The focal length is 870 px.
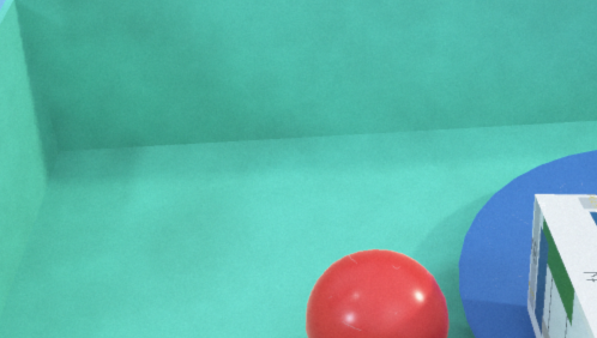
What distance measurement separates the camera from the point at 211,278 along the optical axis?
1.632 feet

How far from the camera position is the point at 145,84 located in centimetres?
56.9

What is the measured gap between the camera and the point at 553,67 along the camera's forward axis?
56.0 centimetres

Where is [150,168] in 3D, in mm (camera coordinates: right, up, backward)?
(-98, 0, -581)

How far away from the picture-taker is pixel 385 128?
59.1 cm

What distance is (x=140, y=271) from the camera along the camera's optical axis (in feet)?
1.661

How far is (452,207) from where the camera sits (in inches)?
20.83

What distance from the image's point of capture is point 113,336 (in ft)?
1.541

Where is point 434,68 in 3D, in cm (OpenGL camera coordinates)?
(8.8, 6.5, -56.1)

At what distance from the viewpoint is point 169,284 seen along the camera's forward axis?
49.6 cm

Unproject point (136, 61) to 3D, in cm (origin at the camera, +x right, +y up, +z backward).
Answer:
(-10.4, 6.9, -55.8)

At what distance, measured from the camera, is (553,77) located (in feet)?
1.853
